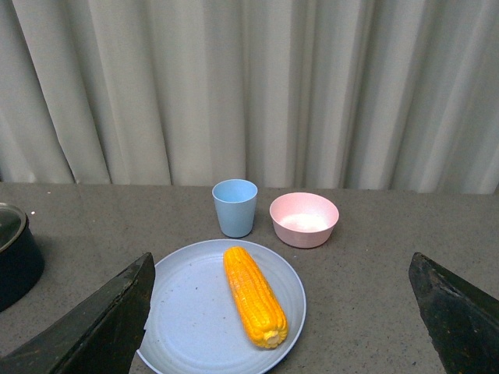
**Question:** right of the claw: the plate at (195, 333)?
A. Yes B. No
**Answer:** B

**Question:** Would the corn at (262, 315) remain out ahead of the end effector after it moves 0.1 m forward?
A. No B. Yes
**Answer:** B

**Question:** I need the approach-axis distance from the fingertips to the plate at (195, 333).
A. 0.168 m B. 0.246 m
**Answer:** A

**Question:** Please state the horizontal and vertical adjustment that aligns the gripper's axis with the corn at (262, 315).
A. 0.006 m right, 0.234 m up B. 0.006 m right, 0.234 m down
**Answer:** B

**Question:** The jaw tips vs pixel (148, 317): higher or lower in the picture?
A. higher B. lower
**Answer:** A

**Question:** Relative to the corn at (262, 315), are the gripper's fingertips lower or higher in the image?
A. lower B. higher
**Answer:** B

